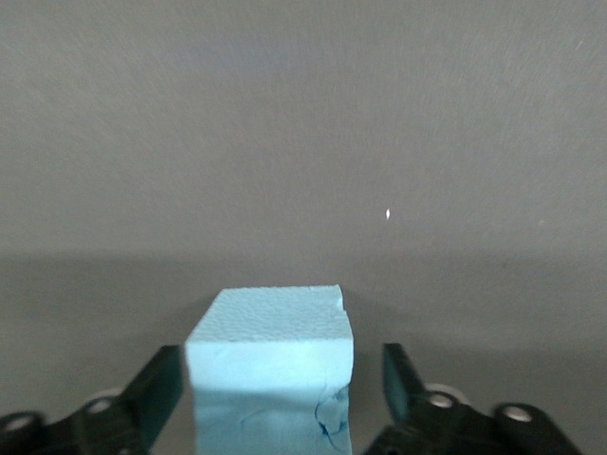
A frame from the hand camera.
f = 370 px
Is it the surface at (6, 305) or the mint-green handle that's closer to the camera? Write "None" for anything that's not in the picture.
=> None
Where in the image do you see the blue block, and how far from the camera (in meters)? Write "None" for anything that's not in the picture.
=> (270, 371), 0.130 m
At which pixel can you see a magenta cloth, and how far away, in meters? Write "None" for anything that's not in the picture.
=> None
